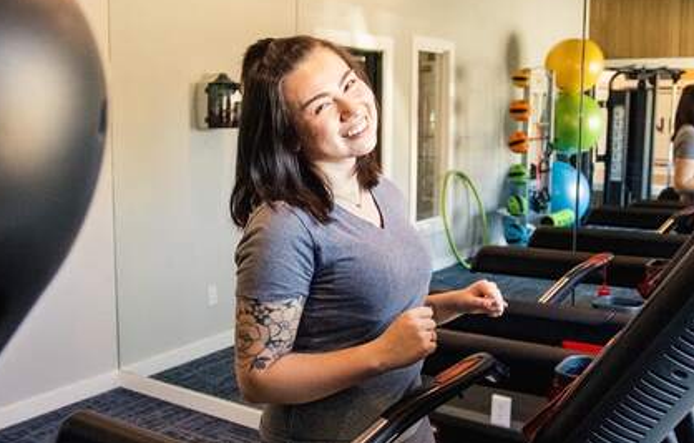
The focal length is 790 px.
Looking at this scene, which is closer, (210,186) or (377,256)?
(377,256)

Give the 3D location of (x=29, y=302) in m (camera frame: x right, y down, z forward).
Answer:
(-0.11, 0.03, 0.27)

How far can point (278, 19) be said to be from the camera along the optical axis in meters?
3.98

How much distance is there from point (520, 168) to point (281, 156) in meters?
2.29

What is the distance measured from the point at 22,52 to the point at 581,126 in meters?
3.28

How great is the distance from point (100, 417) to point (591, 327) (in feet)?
4.64

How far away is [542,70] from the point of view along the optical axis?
11.0ft

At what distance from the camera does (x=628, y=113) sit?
3.18 m

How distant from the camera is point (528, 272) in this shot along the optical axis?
304 centimetres

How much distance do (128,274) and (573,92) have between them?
2.34 m

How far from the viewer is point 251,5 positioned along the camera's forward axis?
4043 millimetres

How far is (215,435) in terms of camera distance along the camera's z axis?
3.61 meters

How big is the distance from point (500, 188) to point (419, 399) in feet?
8.11

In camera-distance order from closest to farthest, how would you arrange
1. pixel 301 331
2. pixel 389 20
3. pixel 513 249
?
pixel 301 331
pixel 513 249
pixel 389 20

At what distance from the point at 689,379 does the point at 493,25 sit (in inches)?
117

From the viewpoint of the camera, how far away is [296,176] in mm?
1434

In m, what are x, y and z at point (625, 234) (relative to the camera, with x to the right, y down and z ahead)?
(1.10, 0.05, 3.22)

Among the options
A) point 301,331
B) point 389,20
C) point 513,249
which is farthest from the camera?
point 389,20

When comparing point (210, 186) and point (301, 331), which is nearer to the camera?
point (301, 331)

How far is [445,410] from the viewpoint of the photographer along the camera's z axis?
2831 mm

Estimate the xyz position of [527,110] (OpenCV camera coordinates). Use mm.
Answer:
(765, -474, 3417)

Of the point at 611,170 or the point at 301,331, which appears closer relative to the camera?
the point at 301,331

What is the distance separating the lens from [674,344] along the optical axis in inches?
27.0
